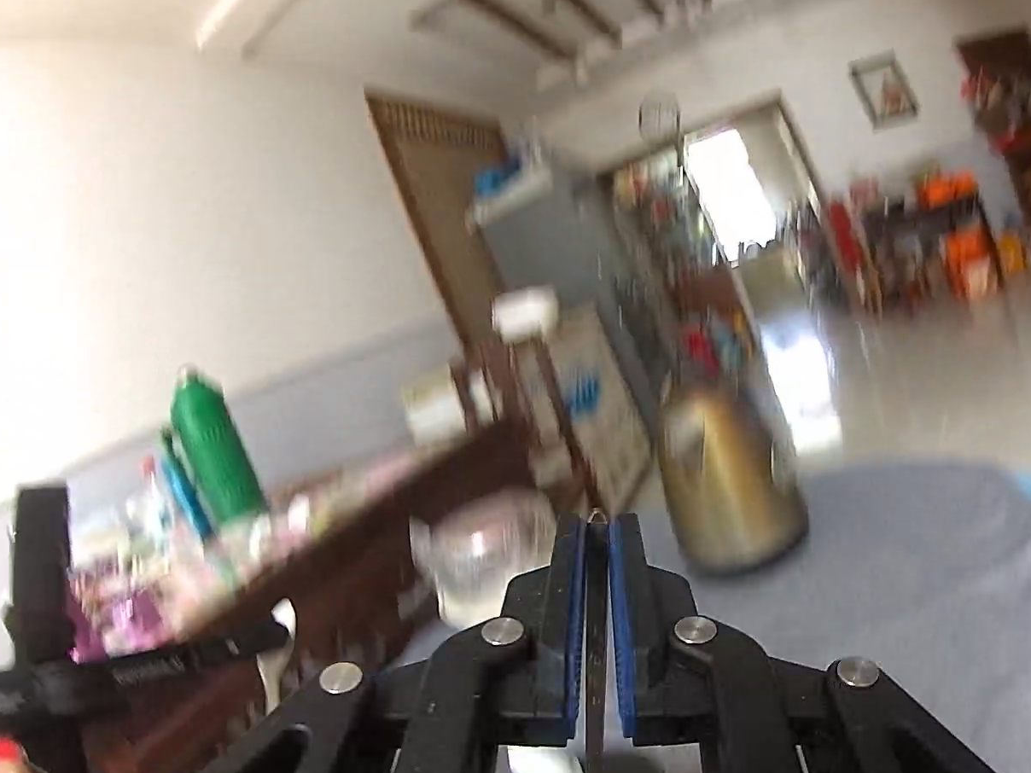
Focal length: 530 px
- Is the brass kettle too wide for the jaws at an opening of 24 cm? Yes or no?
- No
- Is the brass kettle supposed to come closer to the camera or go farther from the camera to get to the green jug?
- Farther
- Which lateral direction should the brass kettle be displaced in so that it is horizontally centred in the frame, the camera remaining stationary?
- Left
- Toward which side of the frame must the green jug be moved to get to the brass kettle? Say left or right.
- Right
